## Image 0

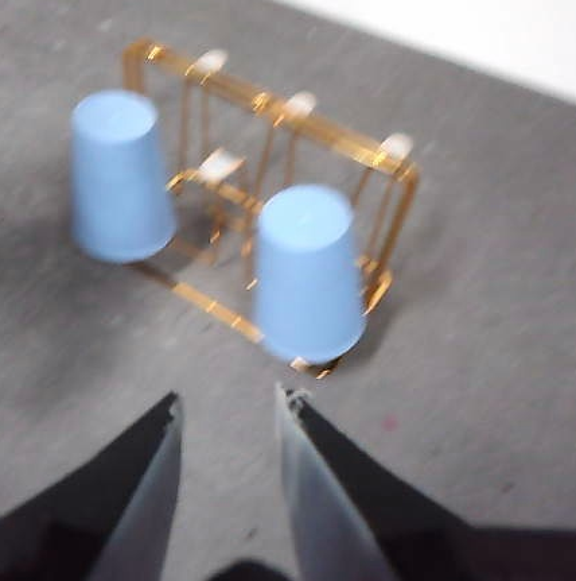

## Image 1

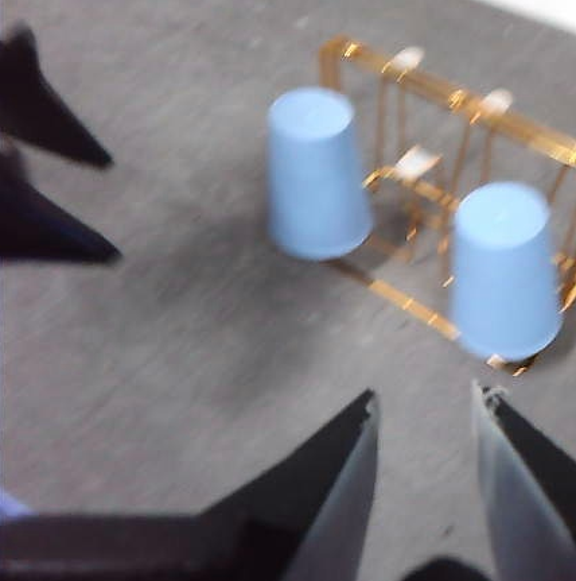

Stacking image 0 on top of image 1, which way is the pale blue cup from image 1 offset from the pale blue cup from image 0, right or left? Right.
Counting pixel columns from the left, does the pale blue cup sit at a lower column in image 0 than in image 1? Yes.
